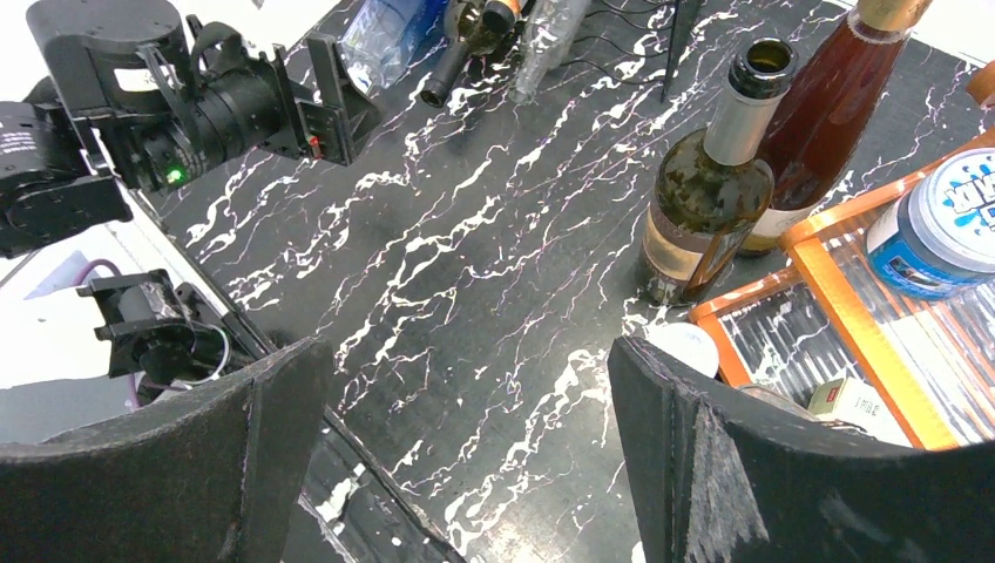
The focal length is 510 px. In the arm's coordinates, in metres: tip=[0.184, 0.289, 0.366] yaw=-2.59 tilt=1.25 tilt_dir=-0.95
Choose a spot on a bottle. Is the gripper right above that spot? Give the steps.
Bottle: pixel (710, 202)
Going straight down, the gripper lands at: (562, 437)
Gap right in the image ≈ 0.113 m
Gap up in the image ≈ 0.123 m
Image right, in the arm's axes = (cos(yaw), sin(yaw)) = (cos(-2.59), sin(-2.59)) = (-0.852, -0.524)
Image up, in the arm's axes = (-sin(yaw), cos(yaw)) = (0.524, -0.852)
Move = gap right × image right + gap up × image up = 0.113 × (-0.852, -0.524) + 0.123 × (0.524, -0.852) = (-0.032, -0.164) m
Target = tip + move = (0.184, 0.289) + (-0.032, -0.164) = (0.152, 0.125) m
Length of the move = √((-0.032)² + (-0.164)²) = 0.167 m
Lined up (within 0.02 m)? 0.167 ≥ 0.02, so no
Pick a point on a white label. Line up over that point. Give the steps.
White label: pixel (136, 81)
Going straight down, the gripper lands at: (562, 437)
Gap right in the image ≈ -0.209 m
Gap up in the image ≈ 0.178 m
Image right, in the arm's axes = (cos(yaw), sin(yaw)) = (cos(-2.59), sin(-2.59)) = (-0.852, -0.524)
Image up, in the arm's axes = (-sin(yaw), cos(yaw)) = (0.524, -0.852)
Move = gap right × image right + gap up × image up = -0.209 × (-0.852, -0.524) + 0.178 × (0.524, -0.852) = (0.271, -0.042) m
Target = tip + move = (0.184, 0.289) + (0.271, -0.042) = (0.455, 0.247) m
Length of the move = √(0.271² + (-0.042)²) = 0.274 m
Lined up already (within 0.02 m)? 0.274 ≥ 0.02, so no
